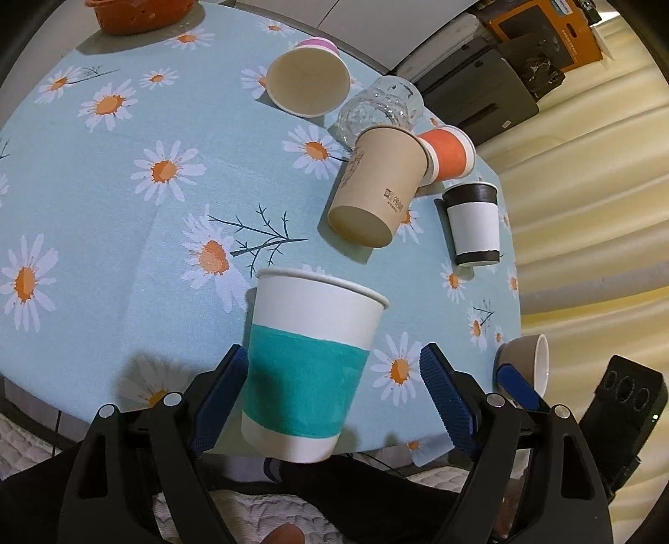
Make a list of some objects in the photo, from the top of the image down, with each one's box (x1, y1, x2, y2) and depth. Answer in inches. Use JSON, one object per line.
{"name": "white and pink paper cup", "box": [266, 37, 350, 118], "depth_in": 6.9}
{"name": "clear glass cup", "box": [335, 76, 424, 149], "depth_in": 7.7}
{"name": "brown paper cup", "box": [328, 126, 428, 248], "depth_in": 6.8}
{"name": "orange and white paper cup", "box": [418, 126, 476, 186], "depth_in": 9.4}
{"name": "black and white paper cup", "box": [442, 180, 500, 267], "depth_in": 10.0}
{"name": "white and teal paper cup", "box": [241, 267, 389, 463], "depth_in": 4.2}

